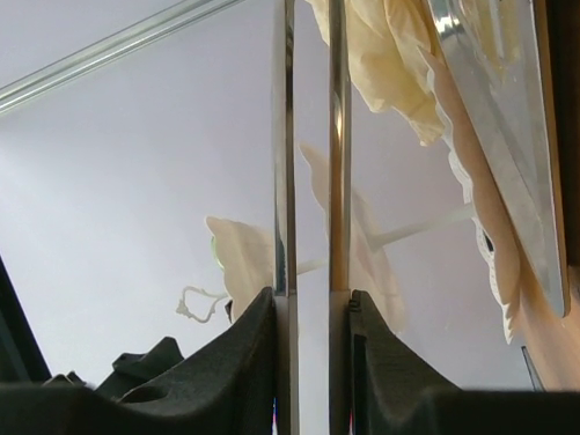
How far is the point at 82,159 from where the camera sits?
39.40 inches

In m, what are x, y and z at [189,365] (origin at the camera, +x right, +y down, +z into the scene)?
(-0.018, 0.027, 0.092)

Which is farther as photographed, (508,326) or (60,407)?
(508,326)

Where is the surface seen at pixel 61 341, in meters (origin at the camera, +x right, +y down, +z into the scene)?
(-0.478, 0.265, 1.089)

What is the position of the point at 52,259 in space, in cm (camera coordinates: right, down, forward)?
(-48.1, 8.8, 106.2)

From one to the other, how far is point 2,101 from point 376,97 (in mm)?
760

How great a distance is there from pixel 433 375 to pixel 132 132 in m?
0.952

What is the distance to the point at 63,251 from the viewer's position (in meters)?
1.050

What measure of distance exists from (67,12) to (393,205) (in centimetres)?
58.5

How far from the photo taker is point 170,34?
0.910 m

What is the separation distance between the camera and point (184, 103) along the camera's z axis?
924 mm

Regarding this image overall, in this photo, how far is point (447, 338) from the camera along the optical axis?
0.848m

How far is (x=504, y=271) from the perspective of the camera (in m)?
0.345

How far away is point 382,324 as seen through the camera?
112 mm

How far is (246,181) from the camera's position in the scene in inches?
35.95

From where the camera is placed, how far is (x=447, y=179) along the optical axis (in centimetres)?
80.3

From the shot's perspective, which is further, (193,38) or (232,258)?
(193,38)

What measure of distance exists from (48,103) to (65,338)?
1.573ft

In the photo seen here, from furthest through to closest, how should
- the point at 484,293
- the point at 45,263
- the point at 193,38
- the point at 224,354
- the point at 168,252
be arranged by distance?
the point at 45,263 → the point at 168,252 → the point at 193,38 → the point at 484,293 → the point at 224,354

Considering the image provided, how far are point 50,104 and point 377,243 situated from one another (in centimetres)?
77.6

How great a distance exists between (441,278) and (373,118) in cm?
29.6

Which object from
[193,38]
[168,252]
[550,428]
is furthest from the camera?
[168,252]

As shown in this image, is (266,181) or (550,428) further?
(266,181)
